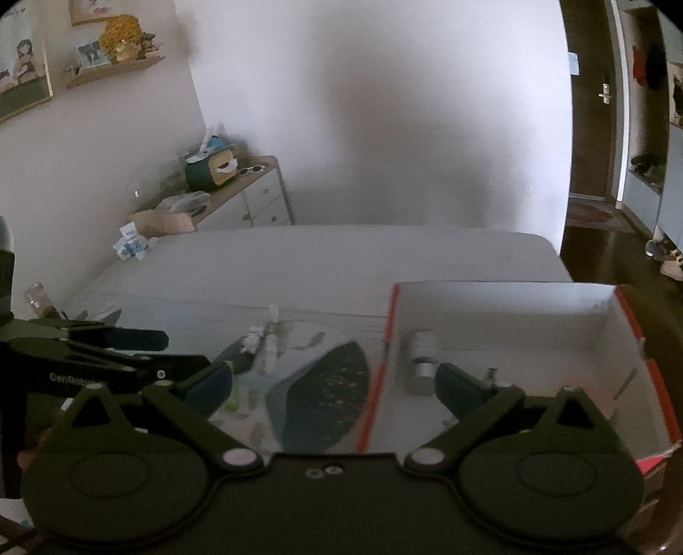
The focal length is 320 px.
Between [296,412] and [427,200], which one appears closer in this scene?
[296,412]

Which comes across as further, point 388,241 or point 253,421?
point 388,241

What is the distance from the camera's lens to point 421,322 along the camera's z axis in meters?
0.352

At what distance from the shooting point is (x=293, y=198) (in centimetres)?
138.7

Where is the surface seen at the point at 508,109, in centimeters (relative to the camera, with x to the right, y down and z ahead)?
(61.6, -65.4, 87.3)

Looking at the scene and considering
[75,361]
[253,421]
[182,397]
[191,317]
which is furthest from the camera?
[191,317]

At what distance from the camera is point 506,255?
1.645 ft

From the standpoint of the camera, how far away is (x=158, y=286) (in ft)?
2.159

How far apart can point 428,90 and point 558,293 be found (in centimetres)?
97.6

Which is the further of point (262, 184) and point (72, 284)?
point (262, 184)

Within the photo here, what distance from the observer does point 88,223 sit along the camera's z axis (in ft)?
2.570

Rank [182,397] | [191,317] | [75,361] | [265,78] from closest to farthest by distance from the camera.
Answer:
[182,397], [75,361], [191,317], [265,78]

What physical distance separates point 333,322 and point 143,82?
1.223 metres

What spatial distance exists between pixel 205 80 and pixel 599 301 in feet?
5.100

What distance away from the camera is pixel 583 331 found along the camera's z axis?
0.295 metres

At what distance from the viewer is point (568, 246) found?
1.633 m

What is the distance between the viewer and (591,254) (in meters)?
1.533

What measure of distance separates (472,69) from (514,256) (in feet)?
2.627

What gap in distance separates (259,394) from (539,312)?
0.346m

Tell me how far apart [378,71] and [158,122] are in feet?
2.867

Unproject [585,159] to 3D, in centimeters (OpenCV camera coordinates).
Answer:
(206.9, -111.2, 185.9)

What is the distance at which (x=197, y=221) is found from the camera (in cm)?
89.5

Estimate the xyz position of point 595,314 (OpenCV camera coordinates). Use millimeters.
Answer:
(301, 24, 278)
